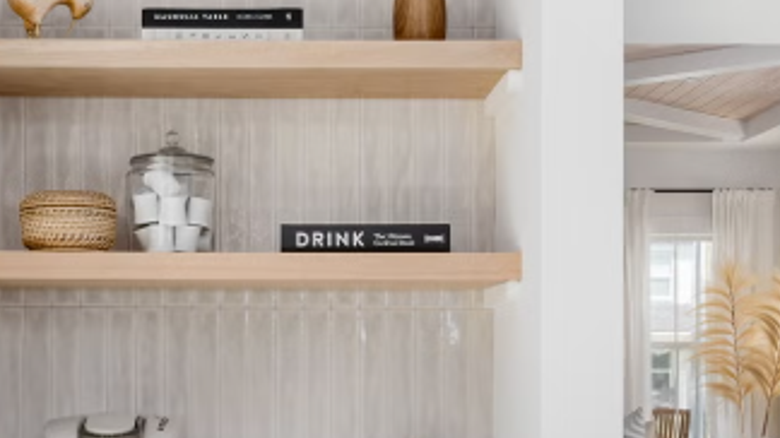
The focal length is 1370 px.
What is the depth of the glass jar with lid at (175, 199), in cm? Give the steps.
Edge pixels: (170, 131), (170, 252)
Actual size: about 20.9 cm
Apparent size = 252 - 131 = 121 px
Depth = focal length * actual size / apparent size = 1370 * 20.9 / 121 = 236.6 cm
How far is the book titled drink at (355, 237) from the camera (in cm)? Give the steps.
Edge pixels: (280, 238), (451, 238)
Actual size: about 28.3 cm
Apparent size = 451 - 280 = 171 px
Depth = focal length * actual size / apparent size = 1370 * 28.3 / 171 = 226.7 cm
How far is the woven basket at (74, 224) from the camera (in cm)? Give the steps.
Edge pixels: (19, 220), (117, 220)
Actual size: about 16.5 cm
Apparent size = 117 - 19 = 98 px
Depth = focal length * actual size / apparent size = 1370 * 16.5 / 98 = 230.7 cm
